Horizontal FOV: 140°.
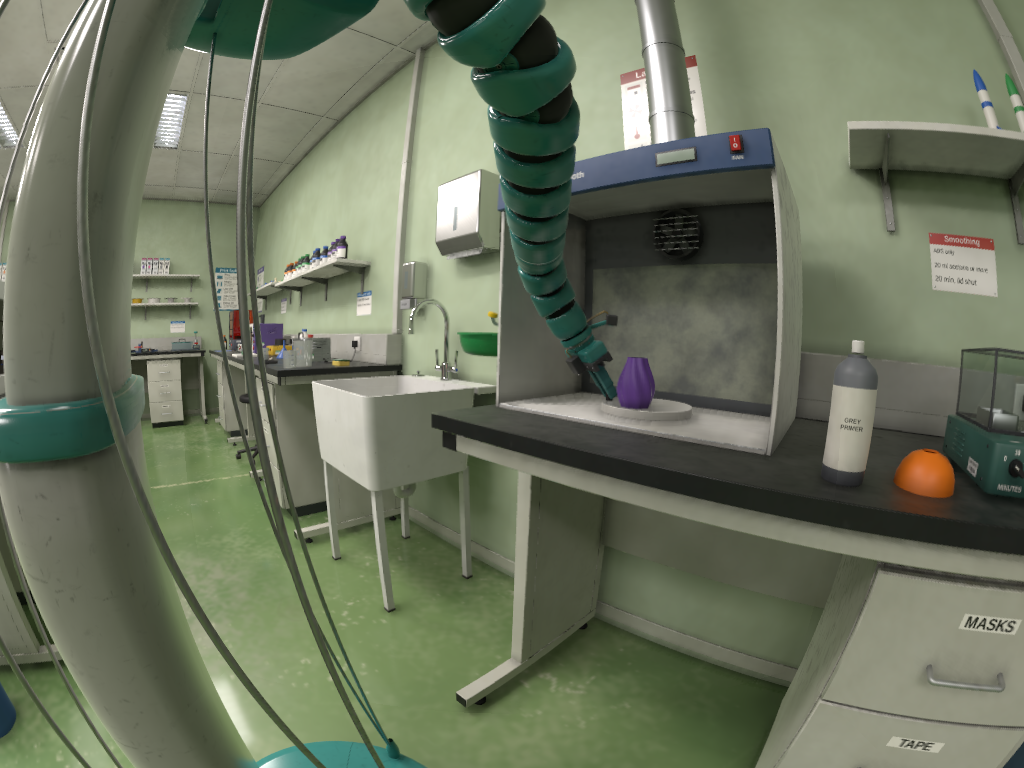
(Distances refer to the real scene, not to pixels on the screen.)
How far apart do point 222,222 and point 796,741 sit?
6.635 metres

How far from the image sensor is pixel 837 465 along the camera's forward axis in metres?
0.412

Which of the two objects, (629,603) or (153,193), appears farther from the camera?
(153,193)

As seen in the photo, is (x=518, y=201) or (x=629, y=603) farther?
(x=629, y=603)

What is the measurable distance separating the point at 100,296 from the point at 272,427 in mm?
224

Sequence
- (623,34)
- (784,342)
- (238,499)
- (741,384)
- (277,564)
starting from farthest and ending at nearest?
(238,499)
(277,564)
(623,34)
(741,384)
(784,342)

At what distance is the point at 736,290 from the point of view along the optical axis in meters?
0.864

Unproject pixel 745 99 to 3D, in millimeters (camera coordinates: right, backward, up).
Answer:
(711, -933, 867)

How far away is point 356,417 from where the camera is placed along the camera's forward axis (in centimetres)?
136.5

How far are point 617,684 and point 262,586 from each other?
4.803ft

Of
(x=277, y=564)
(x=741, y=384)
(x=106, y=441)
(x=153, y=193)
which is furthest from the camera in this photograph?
(x=153, y=193)

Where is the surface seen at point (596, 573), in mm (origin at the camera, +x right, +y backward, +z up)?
(299, -1364, -671)

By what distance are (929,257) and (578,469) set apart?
1.057 metres

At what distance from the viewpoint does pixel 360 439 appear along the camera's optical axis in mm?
1366

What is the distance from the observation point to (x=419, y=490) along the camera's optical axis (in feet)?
7.249

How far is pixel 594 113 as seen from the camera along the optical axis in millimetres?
1307

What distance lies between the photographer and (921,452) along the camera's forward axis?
0.362m

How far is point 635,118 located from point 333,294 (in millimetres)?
2439

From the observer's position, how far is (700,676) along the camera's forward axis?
1.056 metres

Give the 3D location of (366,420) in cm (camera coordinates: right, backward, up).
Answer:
(-48.0, -132.5, -12.0)

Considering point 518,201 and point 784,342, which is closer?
point 518,201

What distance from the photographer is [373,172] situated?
242.8 centimetres

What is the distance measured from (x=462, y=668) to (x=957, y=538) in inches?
53.23
